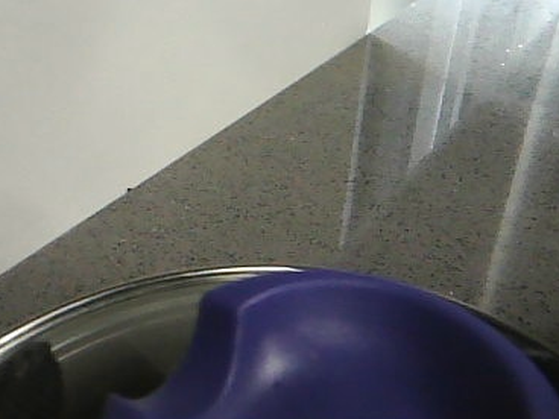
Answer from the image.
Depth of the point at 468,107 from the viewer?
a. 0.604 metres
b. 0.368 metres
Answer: a
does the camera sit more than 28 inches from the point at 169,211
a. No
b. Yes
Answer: a
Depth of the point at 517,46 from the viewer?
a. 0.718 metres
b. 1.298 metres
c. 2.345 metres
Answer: a
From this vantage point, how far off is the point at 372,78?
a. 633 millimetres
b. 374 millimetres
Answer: a
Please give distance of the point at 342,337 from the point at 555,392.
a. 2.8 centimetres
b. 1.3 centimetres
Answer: a
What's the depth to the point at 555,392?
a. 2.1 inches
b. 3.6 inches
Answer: b
